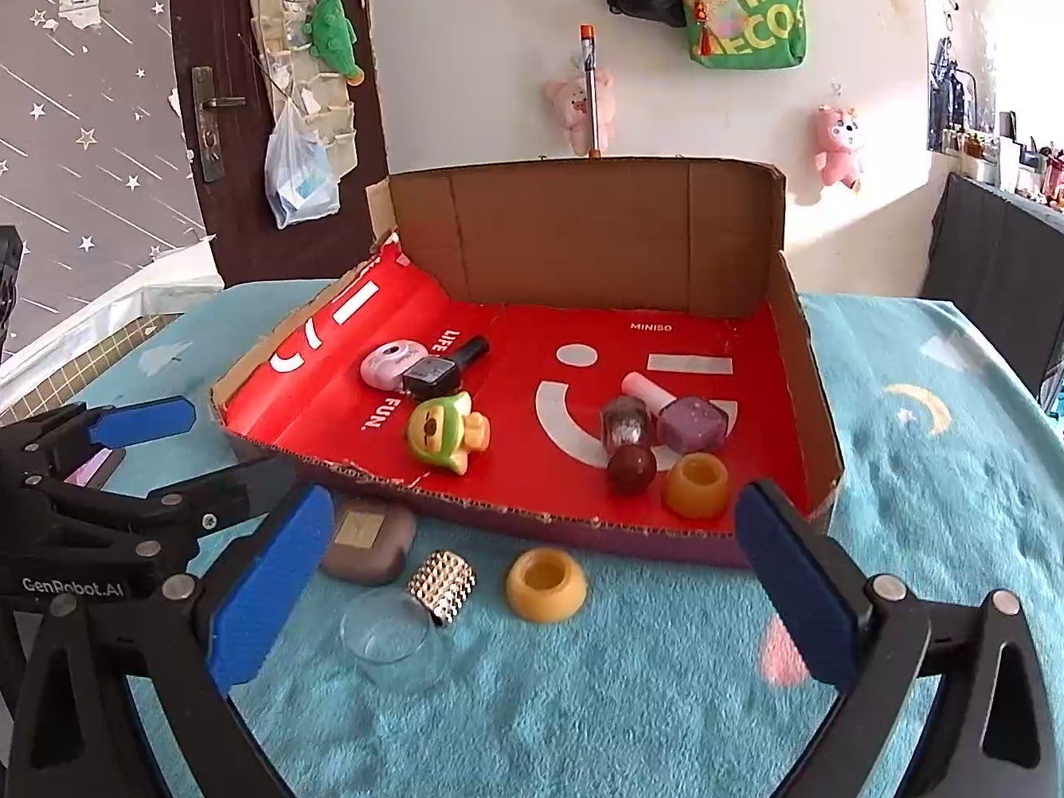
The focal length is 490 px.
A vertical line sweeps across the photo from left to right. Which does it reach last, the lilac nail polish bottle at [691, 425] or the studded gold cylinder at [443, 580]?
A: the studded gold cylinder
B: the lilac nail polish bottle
B: the lilac nail polish bottle
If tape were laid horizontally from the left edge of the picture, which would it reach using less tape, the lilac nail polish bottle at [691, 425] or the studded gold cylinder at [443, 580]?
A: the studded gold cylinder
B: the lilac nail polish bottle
A: the studded gold cylinder
